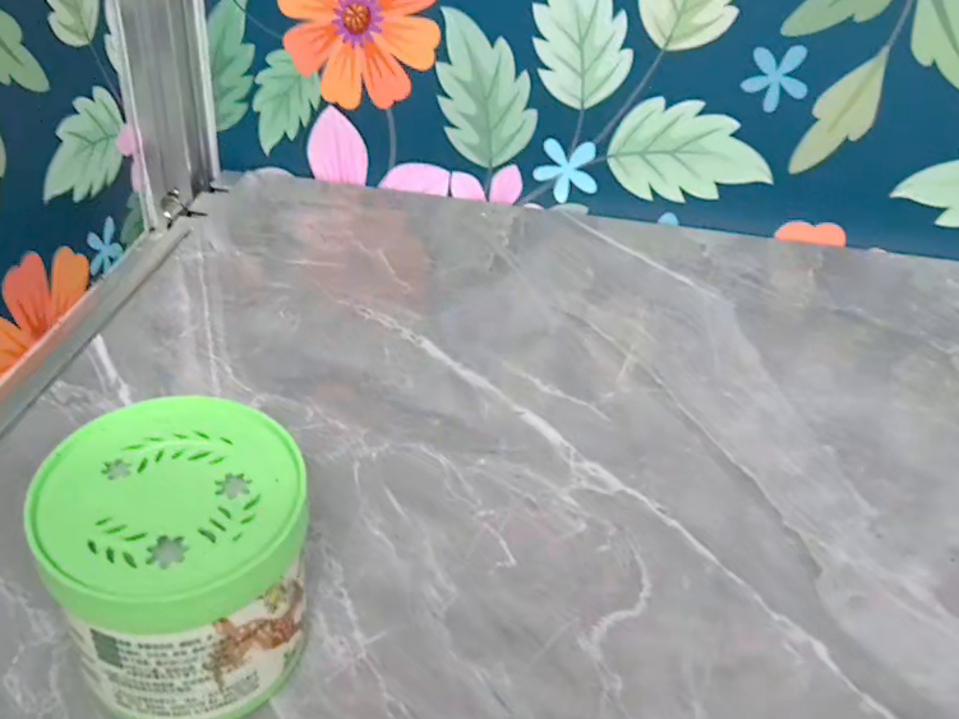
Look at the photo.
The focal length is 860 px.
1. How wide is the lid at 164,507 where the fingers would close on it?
2.6 inches
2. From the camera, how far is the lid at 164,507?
8.4 inches
